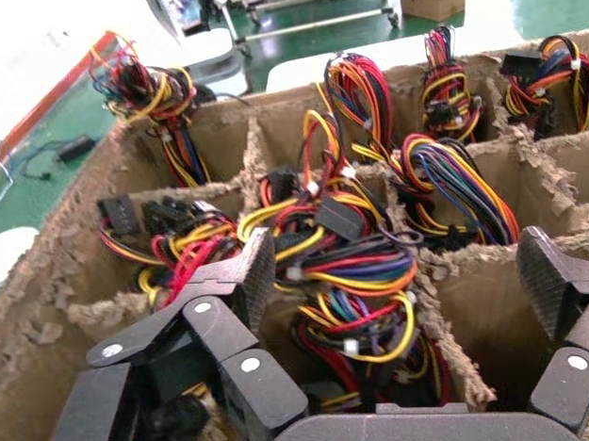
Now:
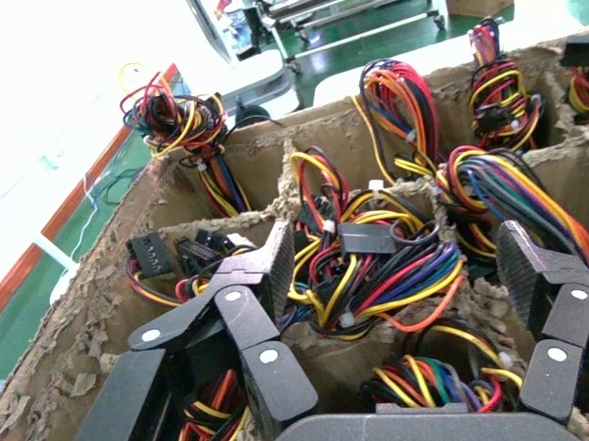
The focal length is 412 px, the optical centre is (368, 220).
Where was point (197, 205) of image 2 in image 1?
[156, 175]
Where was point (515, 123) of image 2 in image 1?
[459, 120]
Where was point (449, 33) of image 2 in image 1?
[402, 32]
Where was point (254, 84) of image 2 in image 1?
[202, 63]
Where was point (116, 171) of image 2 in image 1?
[37, 142]
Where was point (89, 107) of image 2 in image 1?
[7, 69]
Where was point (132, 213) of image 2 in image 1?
[95, 177]
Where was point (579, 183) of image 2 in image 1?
[508, 173]
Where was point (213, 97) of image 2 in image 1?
[182, 71]
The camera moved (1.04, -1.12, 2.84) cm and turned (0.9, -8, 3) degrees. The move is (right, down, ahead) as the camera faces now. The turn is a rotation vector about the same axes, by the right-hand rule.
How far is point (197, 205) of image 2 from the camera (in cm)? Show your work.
In image 1: (156, 175)
Lens distortion: small
Without the rotation = (156, 175) rotated by (-0.9, 8, -3) degrees = (223, 193)
Parallax in x = 223 - 197 = 26 px
Pixels from centre = 223 - 368 = -145 px
Depth = (focal length * move right - pixels from centre * move ahead) / parallax = (412 * 1.04 - (-145) * 2.84) / 26 = (428.48 - (-411.8)) / 26 = 840.28 / 26 = 32.3 cm
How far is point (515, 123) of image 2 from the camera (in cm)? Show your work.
In image 1: (459, 120)
Lens distortion: small
Without the rotation = (459, 120) rotated by (-0.9, 8, -3) degrees = (516, 117)
Parallax in y = 117 - 123 = -6 px, too small to triangulate
Depth by eye ≈ 25.0 cm
